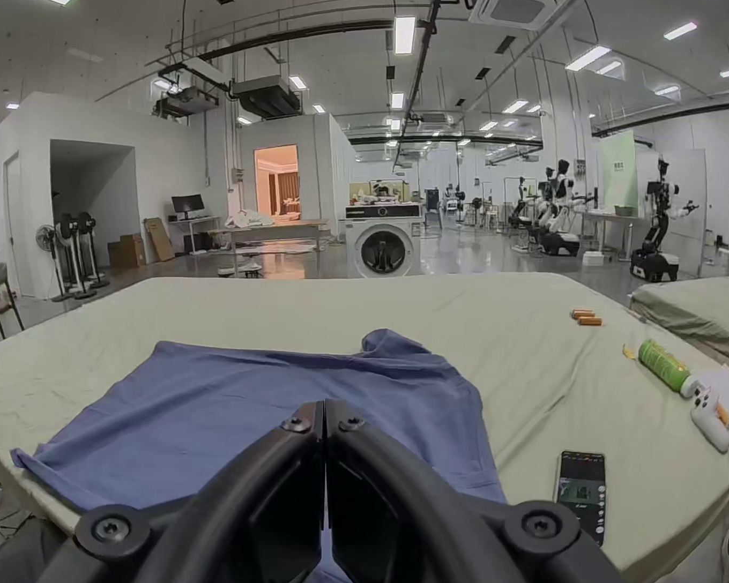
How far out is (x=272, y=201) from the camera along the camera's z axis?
292.72 inches

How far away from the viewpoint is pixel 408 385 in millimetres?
518

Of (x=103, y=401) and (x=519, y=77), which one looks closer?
(x=103, y=401)

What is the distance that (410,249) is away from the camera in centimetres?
239.8

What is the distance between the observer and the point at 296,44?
6118mm

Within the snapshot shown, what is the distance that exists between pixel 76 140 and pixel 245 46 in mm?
3243

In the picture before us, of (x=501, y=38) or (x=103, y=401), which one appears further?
(x=501, y=38)

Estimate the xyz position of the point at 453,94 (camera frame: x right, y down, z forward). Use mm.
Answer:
(3220, -6576, 8689)

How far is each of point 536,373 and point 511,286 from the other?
0.600 meters

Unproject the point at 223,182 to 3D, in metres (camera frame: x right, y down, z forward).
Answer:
(-3.280, -2.559, 6.323)

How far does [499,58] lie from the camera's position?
678.5cm

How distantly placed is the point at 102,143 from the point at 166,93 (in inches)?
86.90

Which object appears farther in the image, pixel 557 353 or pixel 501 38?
pixel 501 38

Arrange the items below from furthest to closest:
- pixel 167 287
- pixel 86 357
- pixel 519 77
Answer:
1. pixel 519 77
2. pixel 167 287
3. pixel 86 357

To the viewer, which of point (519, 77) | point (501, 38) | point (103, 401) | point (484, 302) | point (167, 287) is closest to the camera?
point (103, 401)

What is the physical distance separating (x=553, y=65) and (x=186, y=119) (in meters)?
9.148

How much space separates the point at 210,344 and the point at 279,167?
753.2 centimetres

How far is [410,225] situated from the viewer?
2.332 meters

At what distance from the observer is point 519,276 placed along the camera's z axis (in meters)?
1.195

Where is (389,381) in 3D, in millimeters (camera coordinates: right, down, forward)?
(47, 161, 533)

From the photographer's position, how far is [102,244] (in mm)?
4745

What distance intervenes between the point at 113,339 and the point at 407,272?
6.867ft

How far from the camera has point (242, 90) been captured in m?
4.988
